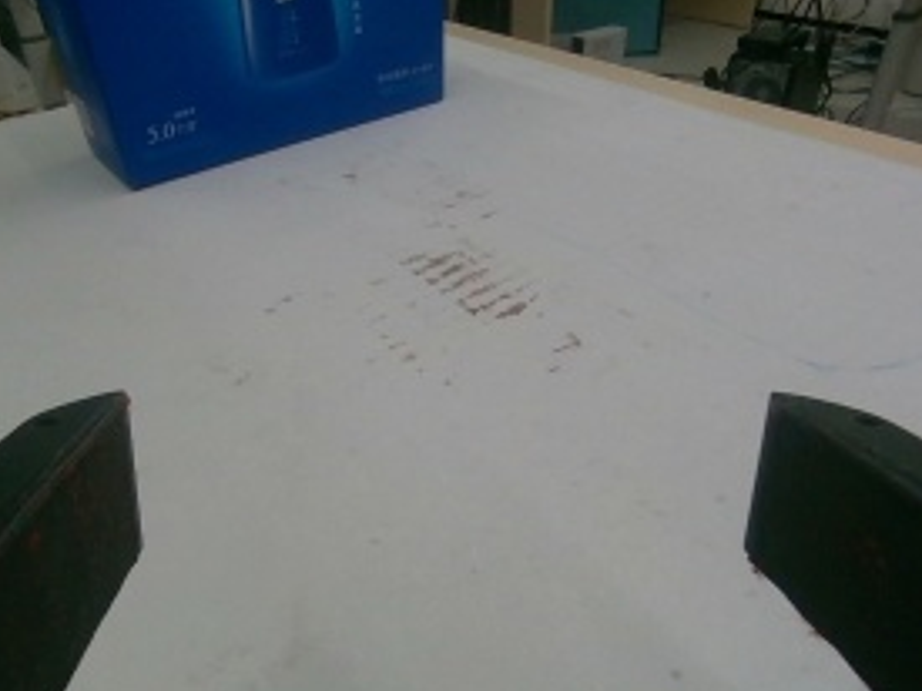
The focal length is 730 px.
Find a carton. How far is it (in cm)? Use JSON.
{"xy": [253, 68], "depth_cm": 54.2}
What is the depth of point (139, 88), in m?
0.510
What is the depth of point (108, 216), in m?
0.519
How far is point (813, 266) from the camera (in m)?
0.375
